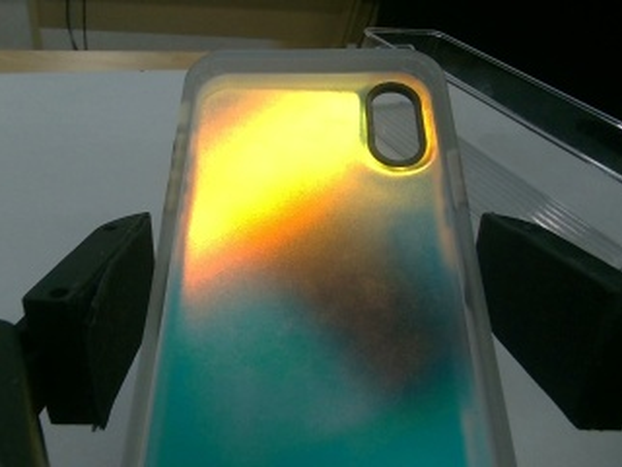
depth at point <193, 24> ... 138.2 centimeters.
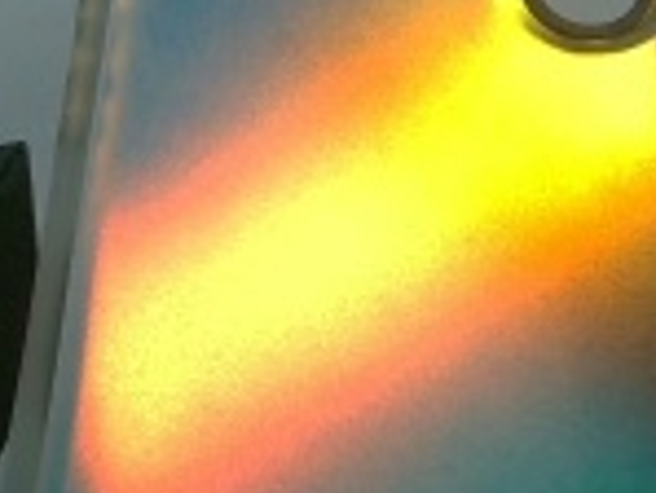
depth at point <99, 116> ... 8.8 centimeters.
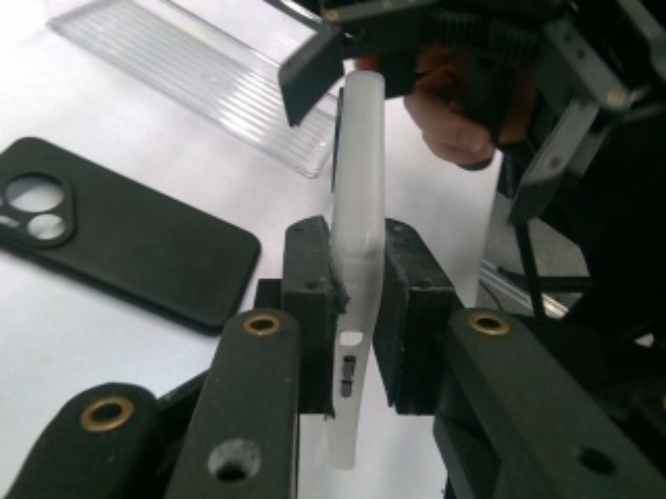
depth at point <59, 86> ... 30.5 centimeters.
